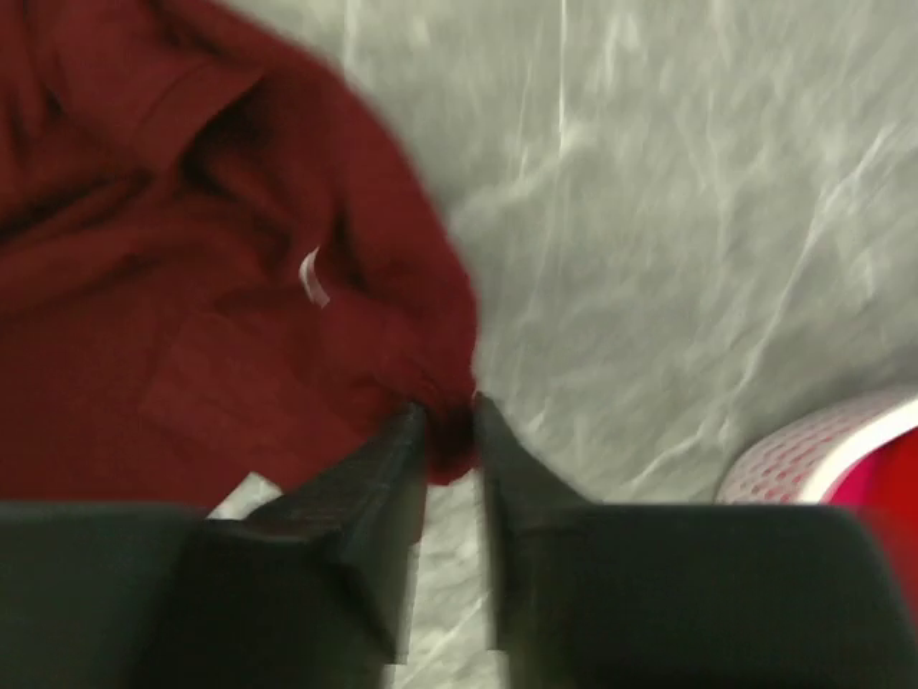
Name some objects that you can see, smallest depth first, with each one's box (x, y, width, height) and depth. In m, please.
pink and white basket: [716, 388, 202, 119]; 0.259 m
red cloth: [0, 0, 476, 505]; 0.266 m

